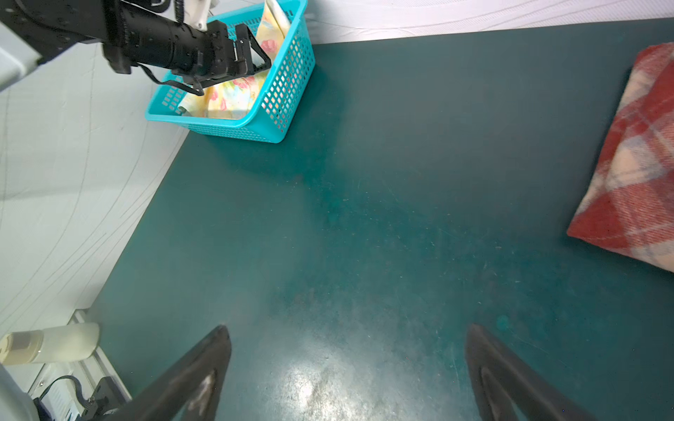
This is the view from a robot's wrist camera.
**The plaid cloth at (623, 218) on the left side of the tool?**
Nope.

